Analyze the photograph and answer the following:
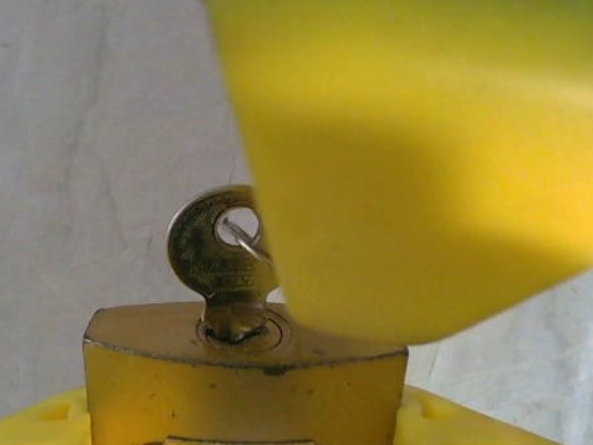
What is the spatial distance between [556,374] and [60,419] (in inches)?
10.69

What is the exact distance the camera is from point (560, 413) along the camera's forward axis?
0.277m

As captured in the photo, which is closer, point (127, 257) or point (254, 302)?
point (254, 302)

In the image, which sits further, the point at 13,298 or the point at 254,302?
the point at 13,298

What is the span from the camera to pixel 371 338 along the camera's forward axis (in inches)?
2.91

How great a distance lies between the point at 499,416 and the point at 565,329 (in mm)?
58

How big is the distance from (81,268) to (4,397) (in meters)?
0.096

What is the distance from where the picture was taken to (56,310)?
1.073 ft

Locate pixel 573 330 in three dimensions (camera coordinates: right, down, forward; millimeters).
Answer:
(144, 57, 288)

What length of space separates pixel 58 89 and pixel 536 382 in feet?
1.202

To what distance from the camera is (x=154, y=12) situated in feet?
1.254

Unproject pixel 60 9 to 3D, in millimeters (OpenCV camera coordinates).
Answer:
(-189, -171, 397)

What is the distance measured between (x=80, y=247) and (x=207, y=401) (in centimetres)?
29.9

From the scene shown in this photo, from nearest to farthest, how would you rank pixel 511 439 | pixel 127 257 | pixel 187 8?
pixel 511 439 < pixel 127 257 < pixel 187 8

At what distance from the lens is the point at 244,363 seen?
0.226 feet

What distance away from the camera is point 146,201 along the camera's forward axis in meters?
0.340

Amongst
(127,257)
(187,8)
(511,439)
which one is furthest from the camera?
(187,8)

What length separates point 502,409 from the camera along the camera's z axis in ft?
0.920

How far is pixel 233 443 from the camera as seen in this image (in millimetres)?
71

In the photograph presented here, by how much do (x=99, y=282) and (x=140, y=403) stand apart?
0.280 m

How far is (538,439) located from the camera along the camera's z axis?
71mm

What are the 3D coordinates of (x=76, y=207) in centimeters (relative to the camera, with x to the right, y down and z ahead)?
(-15.3, -1.1, 34.6)

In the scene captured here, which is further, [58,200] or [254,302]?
[58,200]
